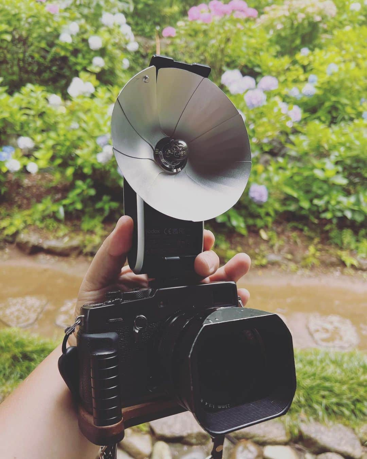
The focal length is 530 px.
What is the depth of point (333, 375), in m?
0.585
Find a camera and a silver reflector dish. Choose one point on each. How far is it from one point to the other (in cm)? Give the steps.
Camera: pixel (166, 245), depth: about 39.9 cm
Silver reflector dish: pixel (181, 144), depth: about 39.6 cm
Offset in the image plane: about 7.7 cm
Depth offset = 39.9 - 39.6 = 0.3 cm
Straight-line distance = sqrt(offset in the image plane^2 + depth offset^2) = sqrt(7.7^2 + 0.3^2) = 7.7 cm
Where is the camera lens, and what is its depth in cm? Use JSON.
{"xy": [229, 365], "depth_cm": 35.9}
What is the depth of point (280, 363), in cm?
34.9
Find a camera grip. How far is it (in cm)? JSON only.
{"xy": [105, 387], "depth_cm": 33.3}
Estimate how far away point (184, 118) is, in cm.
40.1
